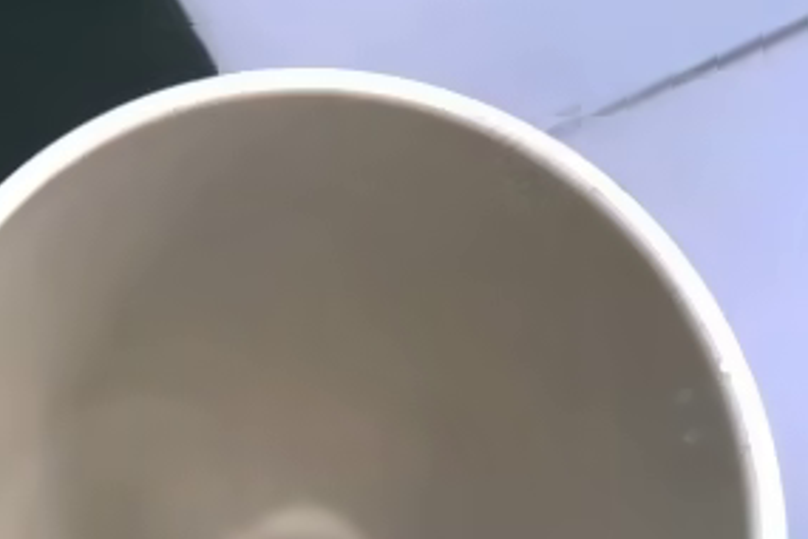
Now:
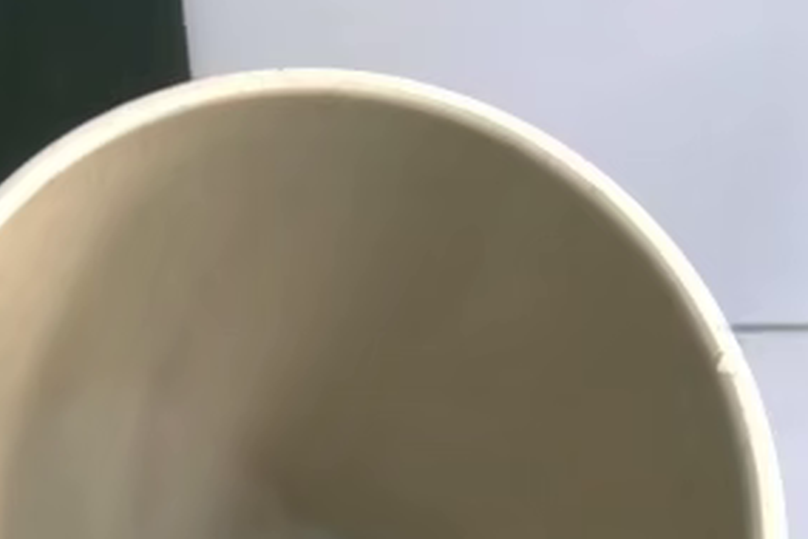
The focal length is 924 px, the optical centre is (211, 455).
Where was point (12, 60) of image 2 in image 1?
out of view
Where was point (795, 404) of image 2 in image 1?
out of view
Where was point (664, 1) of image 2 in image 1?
out of view
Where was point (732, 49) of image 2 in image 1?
out of view
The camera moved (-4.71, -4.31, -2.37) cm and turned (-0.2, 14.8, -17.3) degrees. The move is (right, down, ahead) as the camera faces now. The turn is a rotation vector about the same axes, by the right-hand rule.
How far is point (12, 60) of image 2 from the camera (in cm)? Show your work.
Match in image 1: out of view, so can't triangulate
Estimated depth ~ 31.4 cm
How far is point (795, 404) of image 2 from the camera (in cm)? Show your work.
Match in image 1: out of view, so can't triangulate
Estimated depth ~ 38.5 cm
